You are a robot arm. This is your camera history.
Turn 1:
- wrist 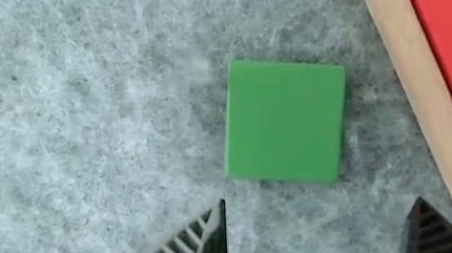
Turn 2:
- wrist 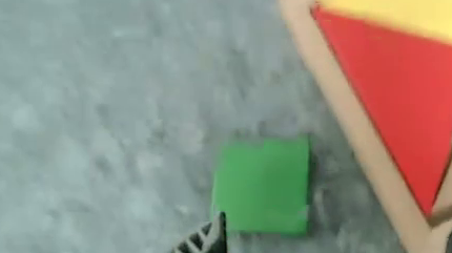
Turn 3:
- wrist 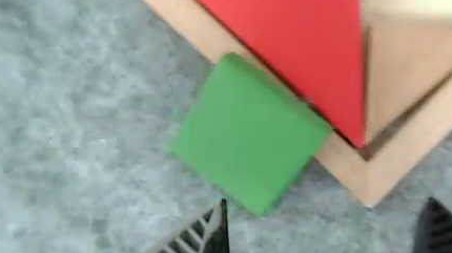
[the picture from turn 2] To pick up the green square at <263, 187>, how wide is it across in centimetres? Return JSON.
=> {"result_cm": 3.4}
